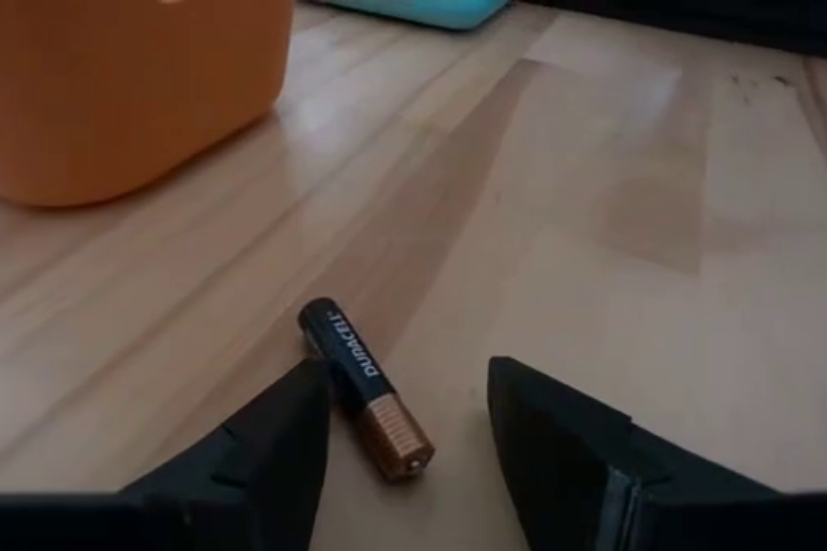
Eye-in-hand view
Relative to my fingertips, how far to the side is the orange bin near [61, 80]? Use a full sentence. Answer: In the left-right direction, the orange bin near [61, 80] is displaced from the claw by 7.8 centimeters left.
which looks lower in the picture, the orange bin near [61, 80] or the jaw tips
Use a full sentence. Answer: The jaw tips are lower in the picture.
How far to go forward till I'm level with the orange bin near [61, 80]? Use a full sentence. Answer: For the fingertips to be even with the orange bin near [61, 80], the arm must advance 3.3 centimeters.
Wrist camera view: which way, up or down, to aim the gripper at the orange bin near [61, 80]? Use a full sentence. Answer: For pointing at the orange bin near [61, 80], the required shift in the wrist image is up.
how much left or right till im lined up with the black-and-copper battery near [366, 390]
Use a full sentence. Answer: The off-center distance of the black-and-copper battery near [366, 390] from the gripper centerline is 0.7 centimeters left.
